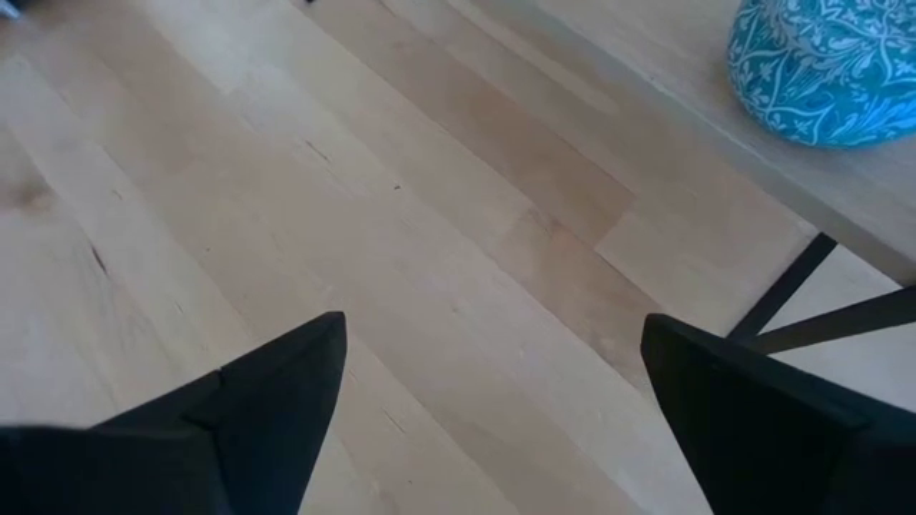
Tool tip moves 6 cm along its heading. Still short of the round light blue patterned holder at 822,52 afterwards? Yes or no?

No.

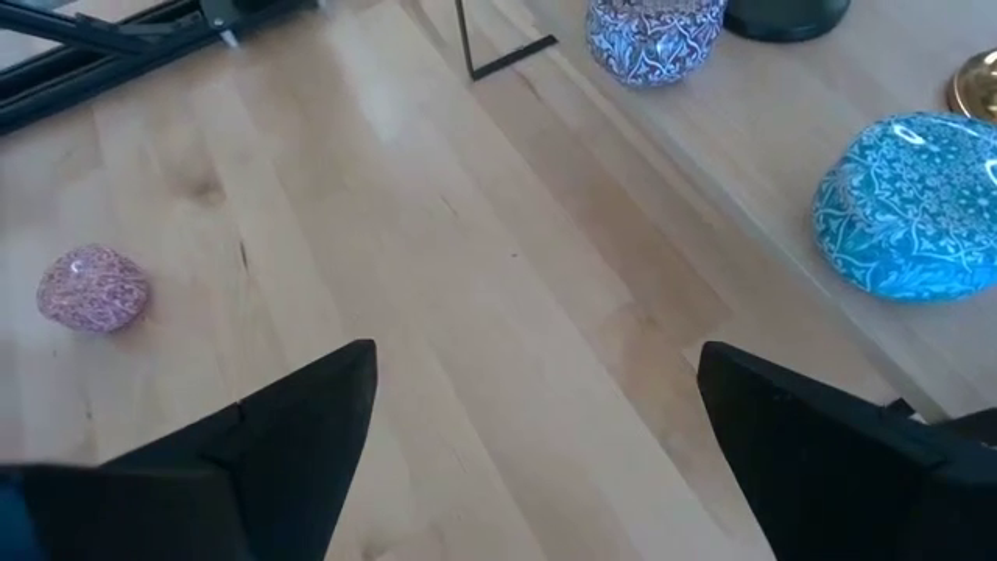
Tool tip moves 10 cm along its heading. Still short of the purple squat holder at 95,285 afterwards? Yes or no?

Yes.

